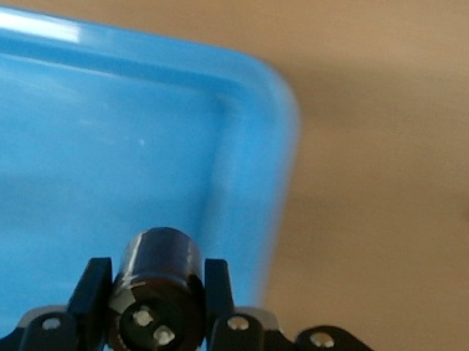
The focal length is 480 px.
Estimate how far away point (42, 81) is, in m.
0.256
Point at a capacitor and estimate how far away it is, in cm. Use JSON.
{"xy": [155, 304], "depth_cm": 13.5}
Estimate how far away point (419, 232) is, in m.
0.285
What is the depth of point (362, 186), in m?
0.278
